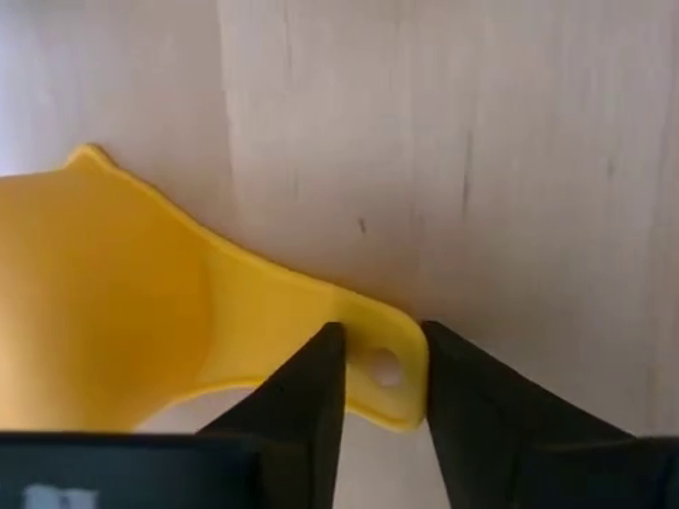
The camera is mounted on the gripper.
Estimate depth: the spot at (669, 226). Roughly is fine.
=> roughly 9 cm
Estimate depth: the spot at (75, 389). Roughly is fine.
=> roughly 9 cm
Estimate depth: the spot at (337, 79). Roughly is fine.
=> roughly 10 cm
